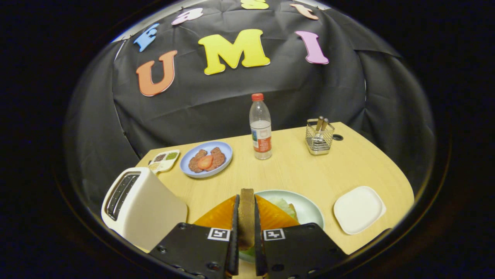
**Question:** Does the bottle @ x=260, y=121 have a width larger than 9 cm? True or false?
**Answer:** False

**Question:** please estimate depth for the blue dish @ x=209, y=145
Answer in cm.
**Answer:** 50.0 cm

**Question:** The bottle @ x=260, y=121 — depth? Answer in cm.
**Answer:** 34.4 cm

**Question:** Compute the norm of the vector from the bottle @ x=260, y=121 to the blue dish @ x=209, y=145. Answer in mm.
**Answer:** 269 mm

